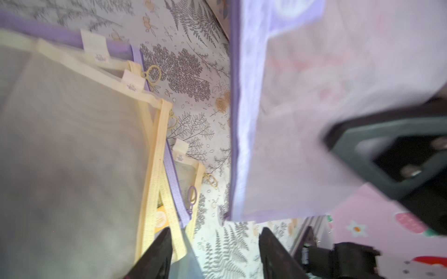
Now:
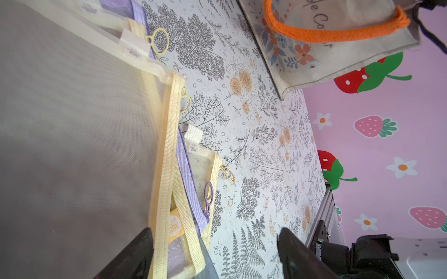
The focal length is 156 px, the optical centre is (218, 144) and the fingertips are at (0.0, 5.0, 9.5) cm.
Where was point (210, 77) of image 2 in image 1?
[197, 99]
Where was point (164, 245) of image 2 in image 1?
[151, 233]
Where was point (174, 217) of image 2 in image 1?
[160, 212]
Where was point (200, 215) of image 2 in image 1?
[183, 212]
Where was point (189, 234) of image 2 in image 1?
[173, 226]
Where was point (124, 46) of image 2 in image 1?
[125, 83]
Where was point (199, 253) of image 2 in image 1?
[181, 242]
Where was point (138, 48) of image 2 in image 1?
[135, 83]
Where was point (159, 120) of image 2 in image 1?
[151, 137]
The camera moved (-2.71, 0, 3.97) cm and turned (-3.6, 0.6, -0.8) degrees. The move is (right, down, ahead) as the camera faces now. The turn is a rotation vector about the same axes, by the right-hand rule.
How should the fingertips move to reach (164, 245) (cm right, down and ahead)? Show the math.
Same point in image 1: (151, 233)
Lens distortion: small
With the camera's turn undone = (151, 233) rotated by (3.6, -0.6, 0.8) degrees = (150, 220)
Disparity in y = 220 - 245 = -25 px
Pixels from centre = 220 - 144 = 76 px
Depth = (focal length × move down - pixels from centre × move ahead) / disparity = (156 × 0 - 76 × 3.97) / (-25) = (0 - 301.72) / (-25) = -301.72 / (-25) = 12.1 cm
Right of the camera ≈ -4.2 cm
Down from the camera ≈ 7.3 cm
From the fingertips = (right, down, depth) - fingertips = (-4.2, 7.3, 12.1) - (0.0, 5.0, 9.5) = (-4.2, 2.3, 2.6) cm
Between the fingers? no
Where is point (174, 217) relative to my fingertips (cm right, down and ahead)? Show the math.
Same point in image 1: (160, 212)
Lens distortion: small
With the camera's turn undone = (160, 212) rotated by (3.6, -0.6, 0.8) degrees = (159, 200)
Disparity in y = 200 - 217 = -17 px
Pixels from centre = 200 - 144 = 56 px
Depth = (focal length × move down - pixels from centre × move ahead) / disparity = (156 × 0 - 56 × 3.97) / (-17) = (0 - 222.32) / (-17) = -222.32 / (-17) = 13.1 cm
Right of the camera ≈ -3.7 cm
Down from the camera ≈ 5.7 cm
From the fingertips = (right, down, depth) - fingertips = (-3.7, 5.7, 13.1) - (0.0, 5.0, 9.5) = (-3.7, 0.7, 3.6) cm
Between the fingers? no
